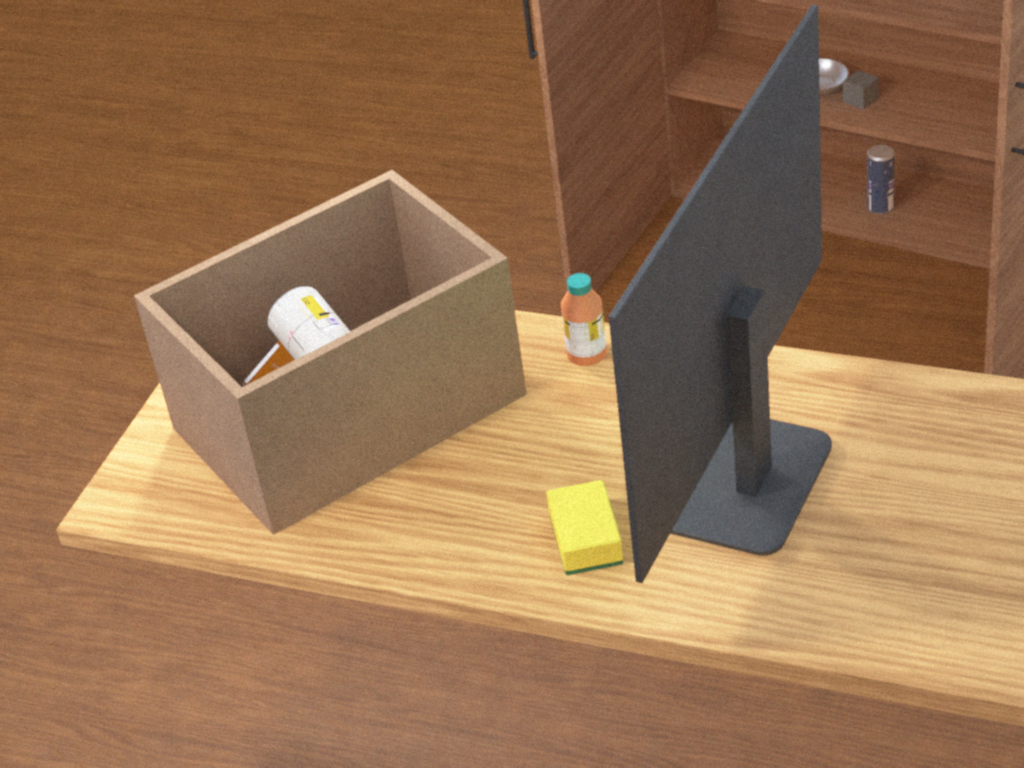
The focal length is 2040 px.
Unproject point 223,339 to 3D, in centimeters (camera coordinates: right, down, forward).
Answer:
(-36.7, -5.7, 259.2)

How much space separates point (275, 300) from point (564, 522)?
51.5cm

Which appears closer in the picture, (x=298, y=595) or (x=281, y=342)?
(x=281, y=342)

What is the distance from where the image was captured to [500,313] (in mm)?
2506

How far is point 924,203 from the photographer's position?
4028 mm

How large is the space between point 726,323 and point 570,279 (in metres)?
0.38

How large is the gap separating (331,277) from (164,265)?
5.273ft

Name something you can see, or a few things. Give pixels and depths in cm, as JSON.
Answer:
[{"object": "sponge", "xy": [584, 527], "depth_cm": 235.5}, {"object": "bottle", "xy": [583, 322], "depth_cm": 259.0}]

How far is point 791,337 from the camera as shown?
12.418 feet

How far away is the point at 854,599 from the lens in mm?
2279

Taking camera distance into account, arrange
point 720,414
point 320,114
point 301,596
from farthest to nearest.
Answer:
1. point 320,114
2. point 301,596
3. point 720,414

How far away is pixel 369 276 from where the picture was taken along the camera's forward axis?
2687 mm

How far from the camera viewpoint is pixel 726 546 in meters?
2.36

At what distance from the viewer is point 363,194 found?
261.1cm

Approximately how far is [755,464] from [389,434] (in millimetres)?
452

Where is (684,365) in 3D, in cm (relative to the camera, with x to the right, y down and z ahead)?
(18.2, -2.0, 214.8)

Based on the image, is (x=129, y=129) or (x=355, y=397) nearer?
(x=355, y=397)

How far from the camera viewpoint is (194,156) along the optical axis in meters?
4.48
